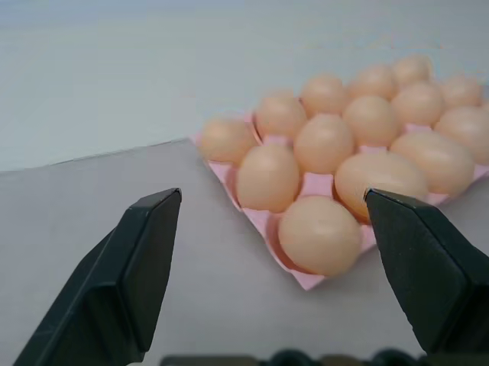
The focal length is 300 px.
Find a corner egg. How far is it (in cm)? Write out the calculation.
Pixel: (320, 234)
Edges: (290, 206), (350, 266)
Size in the image = √((350 - 290)² + (266 - 206)²) = 85 px
True size ≈ 4.4 cm
Distance = focal length · true size / size in the image = 300 · 4.4 / 85 = 15.5 cm
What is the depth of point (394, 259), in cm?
8.6
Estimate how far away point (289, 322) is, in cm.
15.9
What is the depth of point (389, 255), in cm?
8.9
